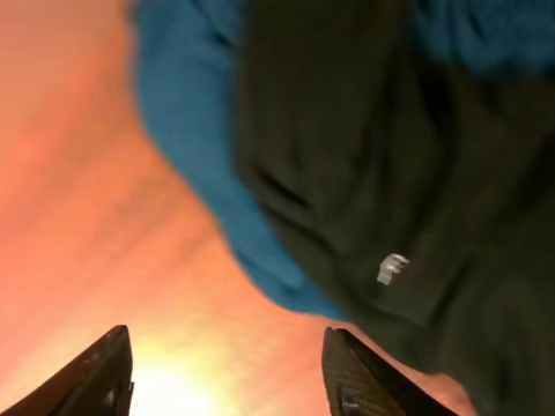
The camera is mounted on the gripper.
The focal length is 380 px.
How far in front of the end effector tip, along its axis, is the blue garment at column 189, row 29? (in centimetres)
31 cm
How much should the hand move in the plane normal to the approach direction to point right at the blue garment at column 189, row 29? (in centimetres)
left: 4 cm, up: 8 cm
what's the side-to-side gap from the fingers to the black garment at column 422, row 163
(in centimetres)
right: 10 cm
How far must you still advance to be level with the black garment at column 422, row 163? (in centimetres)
12 cm
